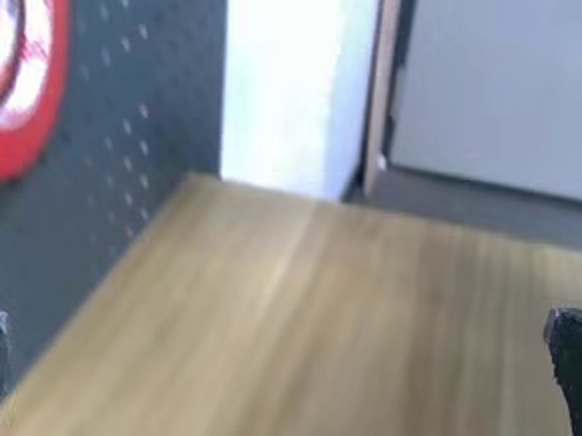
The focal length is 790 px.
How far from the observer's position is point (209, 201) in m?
0.55

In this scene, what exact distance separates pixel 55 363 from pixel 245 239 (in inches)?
6.36

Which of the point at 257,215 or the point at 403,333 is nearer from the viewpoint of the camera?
the point at 403,333

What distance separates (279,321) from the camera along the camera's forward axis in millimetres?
445

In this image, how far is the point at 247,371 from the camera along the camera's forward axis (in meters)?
0.41

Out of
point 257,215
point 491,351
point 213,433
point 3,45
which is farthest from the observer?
point 257,215

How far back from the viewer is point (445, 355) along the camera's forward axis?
0.44 meters

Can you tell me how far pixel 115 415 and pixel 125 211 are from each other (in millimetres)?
146

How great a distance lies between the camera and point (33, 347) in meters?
0.39

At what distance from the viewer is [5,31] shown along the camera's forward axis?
0.985 ft

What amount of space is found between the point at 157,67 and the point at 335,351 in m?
0.20

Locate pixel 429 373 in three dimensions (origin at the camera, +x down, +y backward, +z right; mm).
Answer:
(84, -425, 72)

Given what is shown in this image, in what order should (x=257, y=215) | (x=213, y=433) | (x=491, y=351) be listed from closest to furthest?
(x=213, y=433) → (x=491, y=351) → (x=257, y=215)

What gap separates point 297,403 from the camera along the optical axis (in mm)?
393

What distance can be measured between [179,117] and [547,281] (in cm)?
26.5

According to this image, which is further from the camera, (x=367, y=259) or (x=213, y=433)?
(x=367, y=259)

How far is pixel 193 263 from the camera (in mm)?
486

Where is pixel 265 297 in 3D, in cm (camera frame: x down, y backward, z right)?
(4.7, -46.4, -1.7)

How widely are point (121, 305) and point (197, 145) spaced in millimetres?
175

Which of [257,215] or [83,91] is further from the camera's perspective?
[257,215]

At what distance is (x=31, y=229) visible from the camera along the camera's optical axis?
14.45 inches

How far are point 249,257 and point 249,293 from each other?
0.04m

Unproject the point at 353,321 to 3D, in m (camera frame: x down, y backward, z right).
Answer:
(0.060, -0.454, 0.034)
